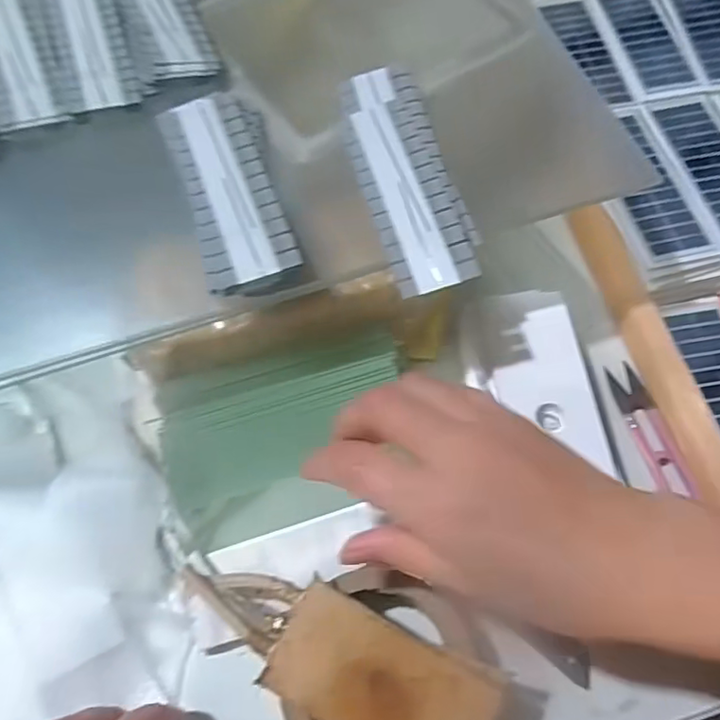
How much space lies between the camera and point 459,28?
37.6cm

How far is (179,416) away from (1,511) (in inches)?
4.01

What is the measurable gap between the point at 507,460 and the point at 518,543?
0.100 feet

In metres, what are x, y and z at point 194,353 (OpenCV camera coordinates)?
(-0.088, -0.003, 0.307)

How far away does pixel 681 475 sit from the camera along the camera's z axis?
34.3 centimetres

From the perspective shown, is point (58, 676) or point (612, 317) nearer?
point (58, 676)

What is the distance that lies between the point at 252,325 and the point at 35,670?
20.3 centimetres

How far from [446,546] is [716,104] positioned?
0.412 m

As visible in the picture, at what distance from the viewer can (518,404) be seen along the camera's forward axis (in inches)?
12.74

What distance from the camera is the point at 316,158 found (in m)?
0.330

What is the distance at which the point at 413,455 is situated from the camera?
0.229m

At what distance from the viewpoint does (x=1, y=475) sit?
1.026 feet

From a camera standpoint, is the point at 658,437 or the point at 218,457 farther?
the point at 658,437

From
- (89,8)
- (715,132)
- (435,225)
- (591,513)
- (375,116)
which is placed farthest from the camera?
(715,132)

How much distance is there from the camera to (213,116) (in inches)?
12.35

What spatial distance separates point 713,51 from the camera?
45.3 centimetres

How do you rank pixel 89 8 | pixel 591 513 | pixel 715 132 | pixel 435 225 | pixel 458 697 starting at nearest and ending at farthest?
pixel 591 513
pixel 458 697
pixel 435 225
pixel 89 8
pixel 715 132

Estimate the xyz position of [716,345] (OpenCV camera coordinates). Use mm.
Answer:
(236, -10, 382)

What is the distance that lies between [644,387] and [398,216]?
201 mm

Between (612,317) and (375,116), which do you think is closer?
(375,116)

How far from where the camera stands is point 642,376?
37.2 cm

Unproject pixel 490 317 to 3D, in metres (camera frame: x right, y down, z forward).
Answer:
(0.078, -0.026, 0.344)

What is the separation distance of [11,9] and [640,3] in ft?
1.550
